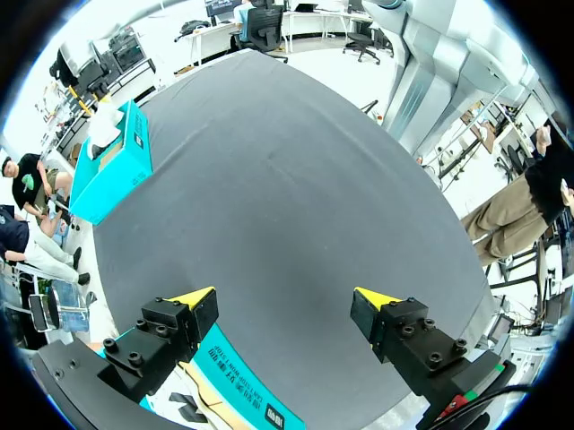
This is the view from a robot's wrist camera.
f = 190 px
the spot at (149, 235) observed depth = 0.386 m
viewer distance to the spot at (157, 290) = 0.340 m
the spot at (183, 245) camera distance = 0.376 m
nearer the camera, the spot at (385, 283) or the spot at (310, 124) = the spot at (385, 283)
